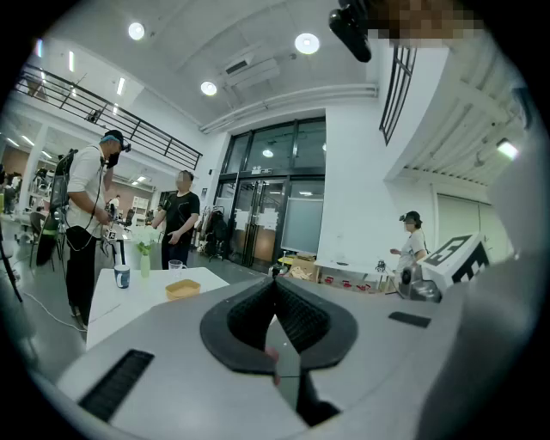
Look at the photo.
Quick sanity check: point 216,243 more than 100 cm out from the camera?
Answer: yes
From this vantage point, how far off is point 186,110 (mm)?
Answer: 3247 mm
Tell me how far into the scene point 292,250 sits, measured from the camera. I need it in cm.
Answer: 289 cm
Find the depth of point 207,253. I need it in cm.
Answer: 337 cm
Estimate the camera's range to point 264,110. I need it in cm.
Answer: 338 cm
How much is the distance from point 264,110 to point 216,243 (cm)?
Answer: 428 cm
